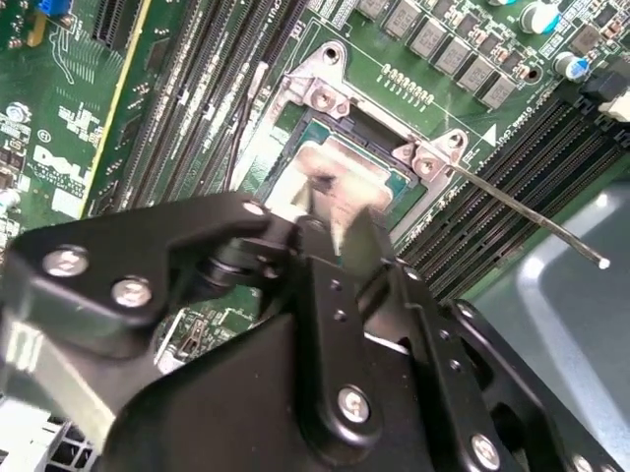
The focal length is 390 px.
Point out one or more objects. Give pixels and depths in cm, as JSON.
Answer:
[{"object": "thin lever", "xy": [522, 208], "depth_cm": 11.0}]

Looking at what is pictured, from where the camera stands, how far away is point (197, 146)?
153 mm

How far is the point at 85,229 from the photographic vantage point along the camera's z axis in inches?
2.94

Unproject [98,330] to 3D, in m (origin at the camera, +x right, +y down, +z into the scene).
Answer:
(-0.035, 0.016, 0.062)

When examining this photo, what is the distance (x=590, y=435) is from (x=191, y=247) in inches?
4.07

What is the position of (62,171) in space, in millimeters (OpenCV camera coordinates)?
(-107, -26, 165)

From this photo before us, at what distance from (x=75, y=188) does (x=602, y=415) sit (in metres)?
0.215

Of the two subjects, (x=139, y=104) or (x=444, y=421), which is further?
(x=139, y=104)

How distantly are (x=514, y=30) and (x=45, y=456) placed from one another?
291 millimetres

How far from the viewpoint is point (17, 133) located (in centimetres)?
15.7

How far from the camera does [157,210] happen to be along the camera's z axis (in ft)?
0.298

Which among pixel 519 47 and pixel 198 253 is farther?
pixel 519 47

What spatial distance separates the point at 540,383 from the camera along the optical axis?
0.101 metres

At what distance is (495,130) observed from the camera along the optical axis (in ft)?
0.472

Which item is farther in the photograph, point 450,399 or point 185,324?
point 185,324

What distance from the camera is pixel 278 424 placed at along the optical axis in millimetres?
62

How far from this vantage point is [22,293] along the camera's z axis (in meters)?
0.060

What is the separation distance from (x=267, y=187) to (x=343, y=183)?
1.24 inches
